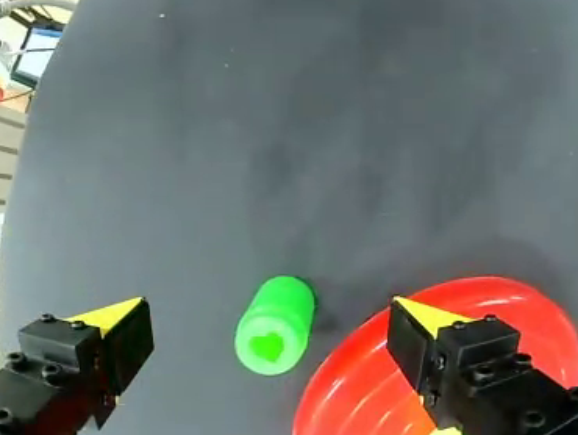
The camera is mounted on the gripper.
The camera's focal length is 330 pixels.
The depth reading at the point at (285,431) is 0.15 m.
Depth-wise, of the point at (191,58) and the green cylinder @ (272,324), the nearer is the green cylinder @ (272,324).
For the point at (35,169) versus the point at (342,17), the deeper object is the point at (35,169).
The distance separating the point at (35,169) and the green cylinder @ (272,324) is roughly 0.19 m.
